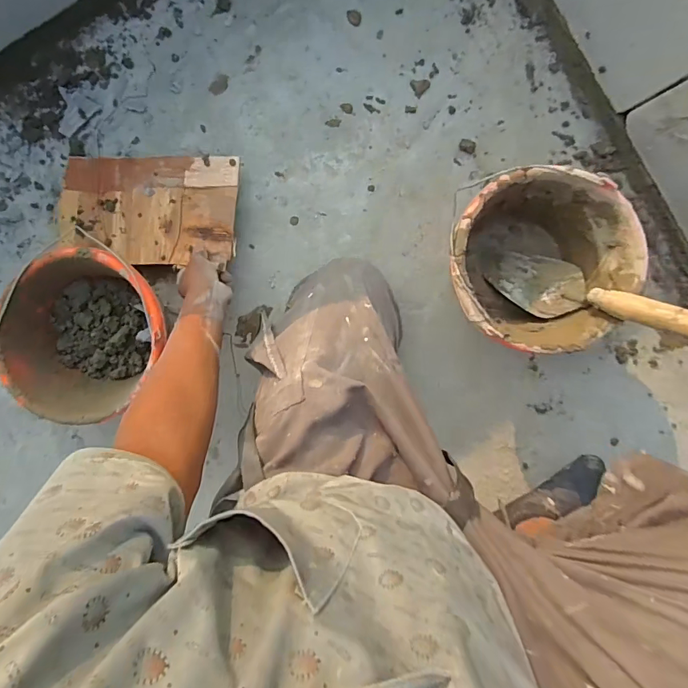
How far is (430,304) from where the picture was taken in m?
0.751

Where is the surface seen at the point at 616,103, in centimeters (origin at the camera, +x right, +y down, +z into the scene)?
(41.4, -37.9, 68.9)

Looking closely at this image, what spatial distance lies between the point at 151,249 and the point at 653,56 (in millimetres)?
773

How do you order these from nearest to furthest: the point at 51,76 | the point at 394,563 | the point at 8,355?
the point at 394,563, the point at 8,355, the point at 51,76

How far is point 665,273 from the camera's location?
31.15 inches

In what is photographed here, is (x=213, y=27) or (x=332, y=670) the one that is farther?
(x=213, y=27)

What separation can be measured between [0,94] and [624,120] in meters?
1.038

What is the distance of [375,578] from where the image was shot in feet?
1.030

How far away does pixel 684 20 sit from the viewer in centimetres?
53.9

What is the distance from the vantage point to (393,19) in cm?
69.3

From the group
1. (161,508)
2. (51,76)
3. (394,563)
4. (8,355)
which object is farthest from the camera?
(51,76)

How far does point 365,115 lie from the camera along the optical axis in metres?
0.712

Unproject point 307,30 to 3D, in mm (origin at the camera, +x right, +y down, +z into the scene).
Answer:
(-64, -541, 680)

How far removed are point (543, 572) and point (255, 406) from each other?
1.120 feet

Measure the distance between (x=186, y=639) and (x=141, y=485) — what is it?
5.02 inches

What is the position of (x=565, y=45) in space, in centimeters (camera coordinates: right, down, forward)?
(35.4, -48.9, 69.9)

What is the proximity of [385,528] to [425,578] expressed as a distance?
0.150 ft

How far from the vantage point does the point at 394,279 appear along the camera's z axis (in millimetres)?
753

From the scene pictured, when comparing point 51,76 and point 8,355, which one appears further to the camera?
point 51,76

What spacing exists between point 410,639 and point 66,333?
24.99 inches

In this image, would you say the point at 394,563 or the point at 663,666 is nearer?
the point at 394,563

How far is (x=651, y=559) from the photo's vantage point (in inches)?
17.06

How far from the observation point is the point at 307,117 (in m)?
0.700
